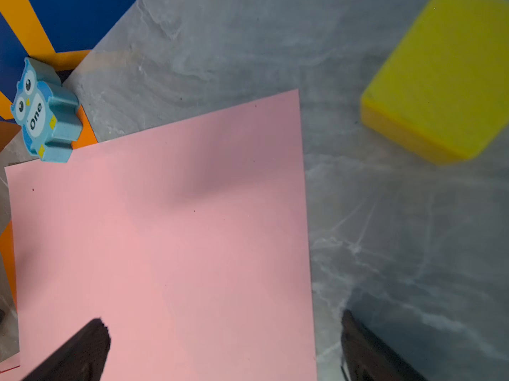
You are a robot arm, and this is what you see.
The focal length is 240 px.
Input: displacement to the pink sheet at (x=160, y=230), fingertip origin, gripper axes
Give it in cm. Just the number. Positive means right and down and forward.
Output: [-4.0, -0.3, +6.1]
